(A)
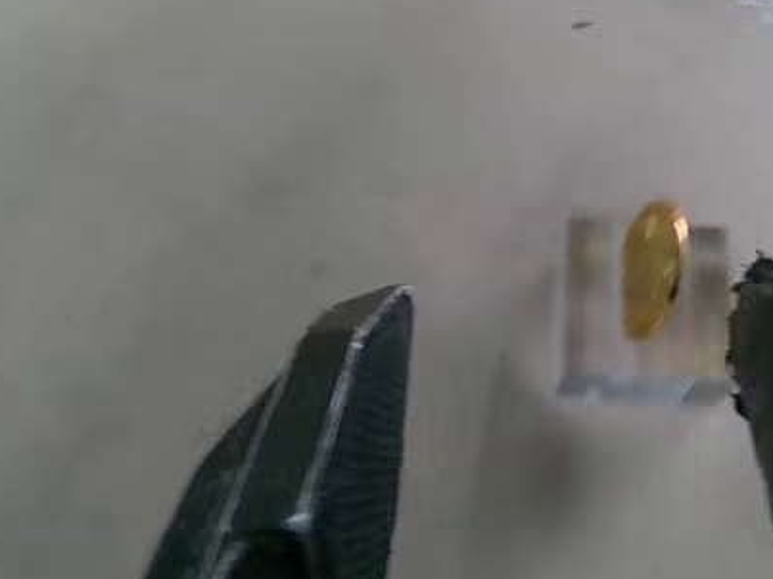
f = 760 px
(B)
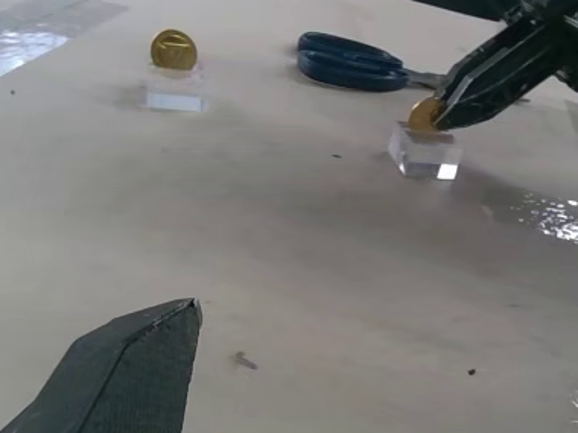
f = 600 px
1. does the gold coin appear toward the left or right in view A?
right
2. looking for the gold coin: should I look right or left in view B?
left
